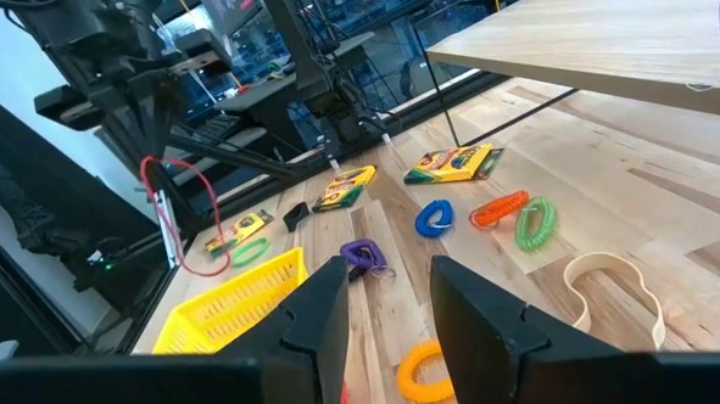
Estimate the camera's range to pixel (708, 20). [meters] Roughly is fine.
0.20 m.
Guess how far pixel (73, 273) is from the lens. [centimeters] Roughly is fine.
Maybe 80 cm.
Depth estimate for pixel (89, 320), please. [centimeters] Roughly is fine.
268 cm from the camera.
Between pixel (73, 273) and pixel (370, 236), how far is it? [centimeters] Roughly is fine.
The distance is about 69 cm.
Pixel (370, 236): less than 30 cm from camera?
no
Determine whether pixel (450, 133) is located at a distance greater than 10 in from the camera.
yes
